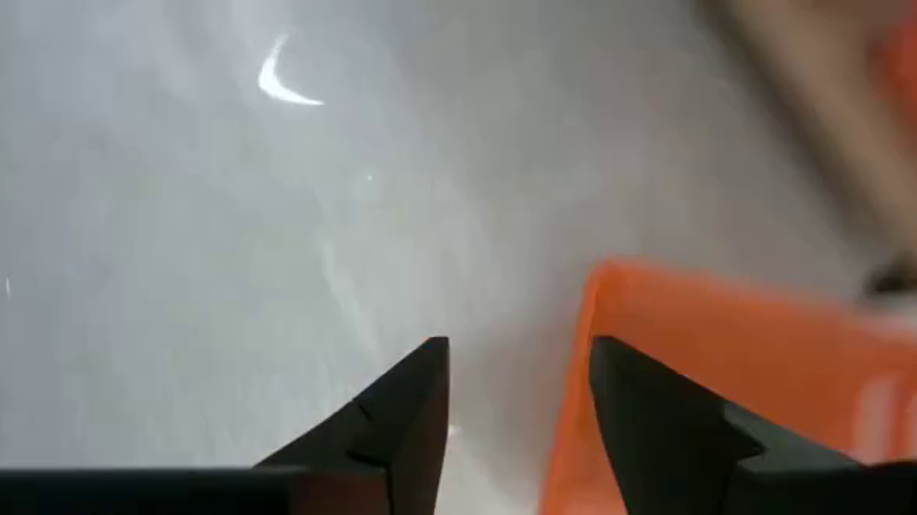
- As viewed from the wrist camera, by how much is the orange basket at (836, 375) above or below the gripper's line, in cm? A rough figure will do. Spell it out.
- seven centimetres down
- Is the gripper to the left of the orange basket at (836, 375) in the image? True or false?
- true
